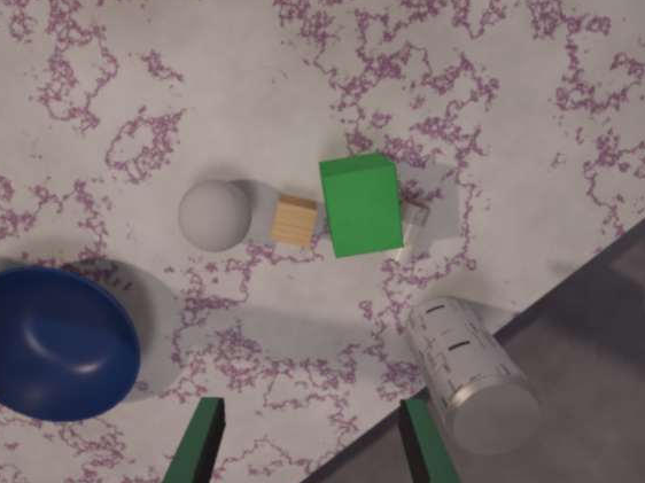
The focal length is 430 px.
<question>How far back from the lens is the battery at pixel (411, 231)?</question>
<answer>34.6 cm</answer>
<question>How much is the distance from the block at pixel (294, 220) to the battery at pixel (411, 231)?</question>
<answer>9.5 cm</answer>
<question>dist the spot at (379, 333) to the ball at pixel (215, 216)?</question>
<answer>19.6 cm</answer>
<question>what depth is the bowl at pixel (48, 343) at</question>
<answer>38.5 cm</answer>
